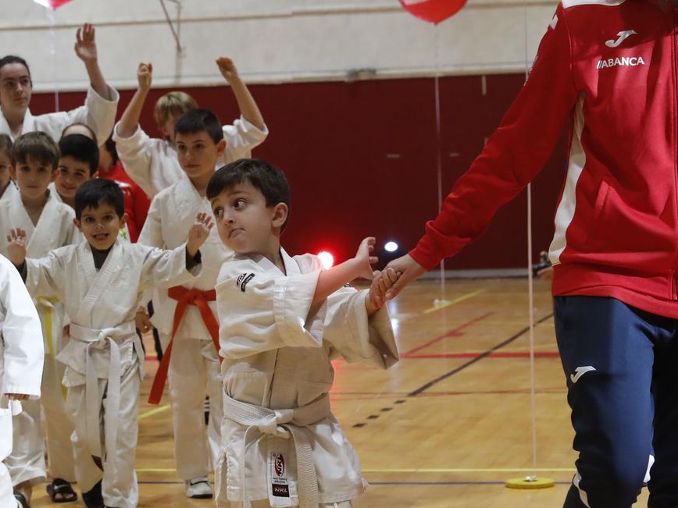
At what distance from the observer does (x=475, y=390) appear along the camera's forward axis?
7983mm

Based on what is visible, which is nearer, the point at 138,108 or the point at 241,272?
the point at 241,272

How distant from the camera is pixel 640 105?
273 centimetres

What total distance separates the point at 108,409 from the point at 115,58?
1190 centimetres

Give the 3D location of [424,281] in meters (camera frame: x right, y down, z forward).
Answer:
(0.95, 0.31, 16.38)

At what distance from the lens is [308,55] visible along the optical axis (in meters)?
16.4

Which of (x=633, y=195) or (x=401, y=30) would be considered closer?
(x=633, y=195)

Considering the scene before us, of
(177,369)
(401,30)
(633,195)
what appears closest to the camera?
(633,195)

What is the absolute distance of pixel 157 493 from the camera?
18.2 ft

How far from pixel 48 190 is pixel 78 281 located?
23.1 inches

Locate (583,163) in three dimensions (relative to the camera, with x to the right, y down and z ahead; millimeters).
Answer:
(464, -172, 2821)

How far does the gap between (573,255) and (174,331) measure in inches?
109

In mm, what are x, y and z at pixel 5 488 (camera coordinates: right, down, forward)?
(-1005, 708, 4347)

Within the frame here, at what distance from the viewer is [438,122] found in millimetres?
16086

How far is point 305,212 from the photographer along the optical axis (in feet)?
55.3

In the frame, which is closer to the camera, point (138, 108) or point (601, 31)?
point (601, 31)

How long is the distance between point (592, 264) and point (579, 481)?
1.38 ft

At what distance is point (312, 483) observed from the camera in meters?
3.14

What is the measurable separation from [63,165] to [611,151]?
317 centimetres

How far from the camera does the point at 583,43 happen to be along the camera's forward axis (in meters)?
2.78

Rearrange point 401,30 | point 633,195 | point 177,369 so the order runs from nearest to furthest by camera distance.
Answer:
point 633,195 < point 177,369 < point 401,30

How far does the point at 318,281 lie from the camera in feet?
9.84

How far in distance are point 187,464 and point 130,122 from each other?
1.49 metres
